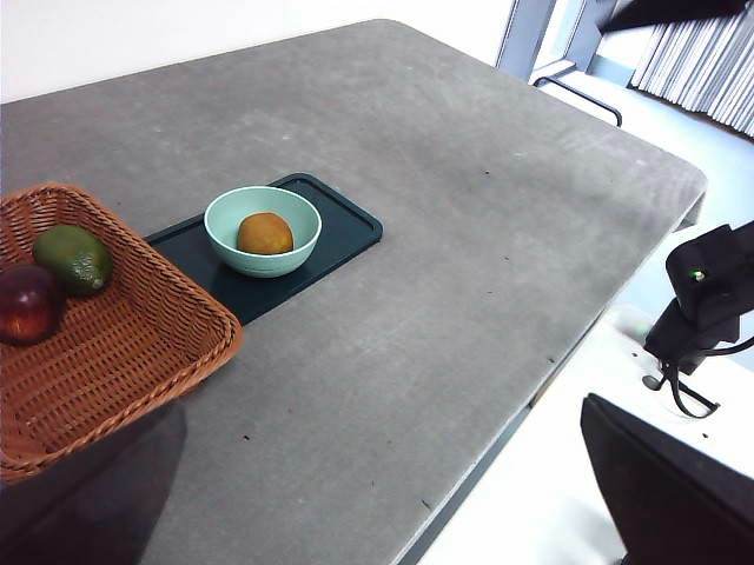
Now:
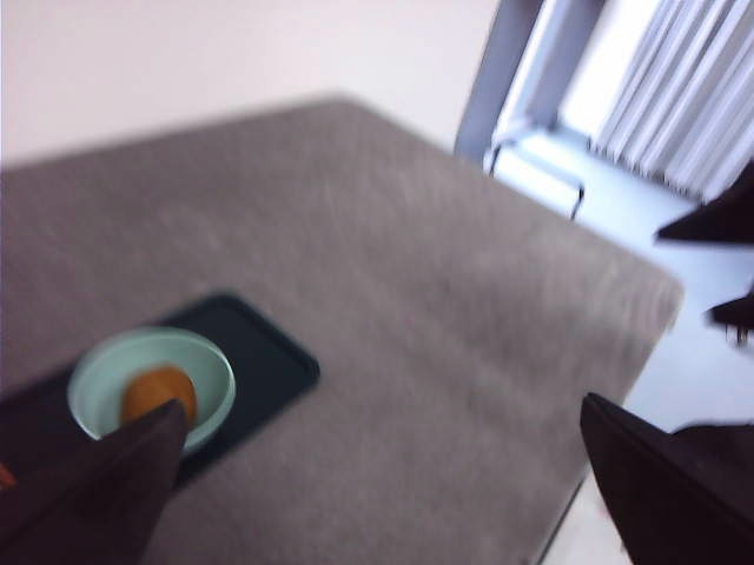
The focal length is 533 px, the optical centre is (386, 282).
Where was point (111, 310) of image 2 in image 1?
[213, 183]
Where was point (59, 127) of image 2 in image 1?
[149, 46]
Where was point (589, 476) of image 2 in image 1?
[608, 309]
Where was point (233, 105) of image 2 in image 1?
[290, 28]
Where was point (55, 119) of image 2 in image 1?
[147, 38]
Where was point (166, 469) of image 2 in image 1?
on the gripper
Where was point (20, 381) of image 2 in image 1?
[154, 229]
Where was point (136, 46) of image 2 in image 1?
out of view
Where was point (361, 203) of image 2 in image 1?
[408, 108]
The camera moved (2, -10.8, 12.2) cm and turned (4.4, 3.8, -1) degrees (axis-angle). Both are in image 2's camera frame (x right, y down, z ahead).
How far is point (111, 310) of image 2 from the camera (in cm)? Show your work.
Match in image 1: (213, 183)
Lens distortion: small
Without the rotation = (213, 183) rotated by (-4.4, -3.8, 1) degrees = (177, 220)
Parallax in y = 220 - 310 = -90 px
Pixels from centre = 220 - 282 = -62 px
Depth = (focal length * move down - pixels from centre * move ahead) / parallax = (533 * (-10.8) - (-62) * 12.2) / (-90) = (-5756.4 - (-756.4)) / (-90) = -5000 / (-90) = 55.6 cm
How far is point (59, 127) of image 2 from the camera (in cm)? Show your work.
Match in image 1: (149, 46)
Lens distortion: small
Without the rotation = (149, 46) rotated by (-4.4, -3.8, 1) degrees = (117, 83)
Parallax in x = 117 - 59 = 58 px
Pixels from centre = 117 - 386 = -269 px
Depth = (focal length * move right - pixels from centre * move ahead) / parallax = (533 * 2 - (-269) * 12.2) / 58 = (1066 - (-3281.8)) / 58 = 4347.8 / 58 = 75.0 cm
